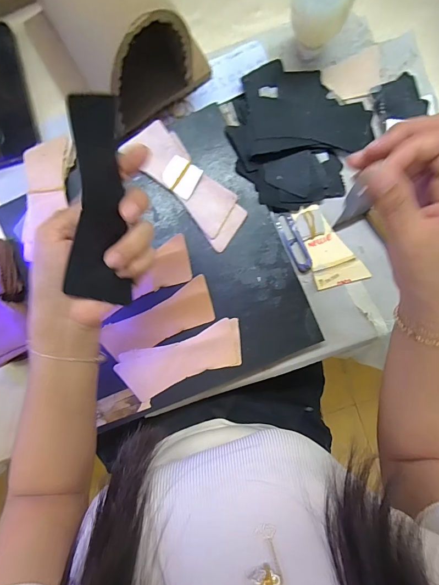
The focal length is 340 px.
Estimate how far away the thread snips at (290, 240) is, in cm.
40.9
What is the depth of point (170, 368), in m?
0.41
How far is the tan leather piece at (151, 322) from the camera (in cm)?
41.2
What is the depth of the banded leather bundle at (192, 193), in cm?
38.9
